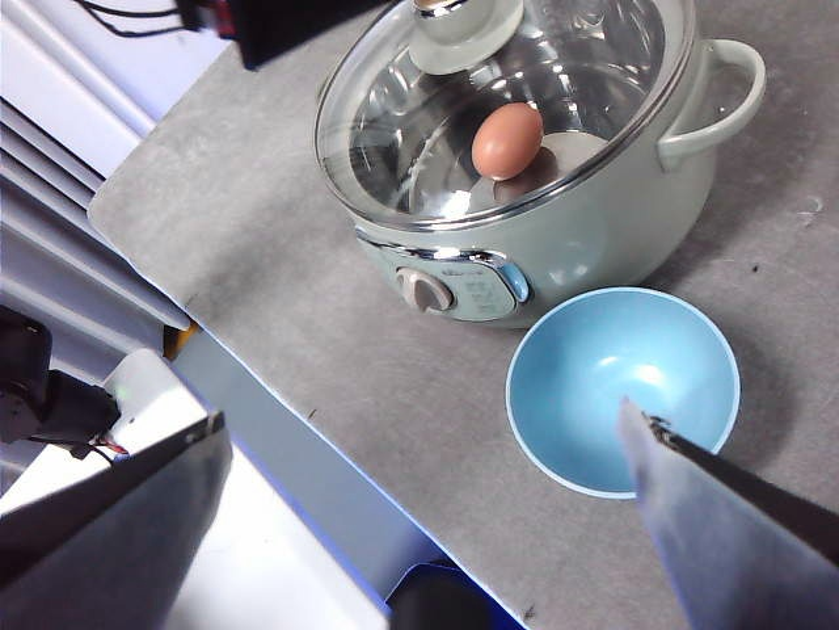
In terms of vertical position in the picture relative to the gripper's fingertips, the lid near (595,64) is further up.
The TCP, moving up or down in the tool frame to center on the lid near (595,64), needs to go 84 mm up.
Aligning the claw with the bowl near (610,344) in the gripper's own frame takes 113 mm right and 79 mm down.
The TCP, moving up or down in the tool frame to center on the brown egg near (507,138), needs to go 38 mm up.
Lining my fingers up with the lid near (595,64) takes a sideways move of 117 mm right.
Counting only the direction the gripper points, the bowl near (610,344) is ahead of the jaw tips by 220 mm.
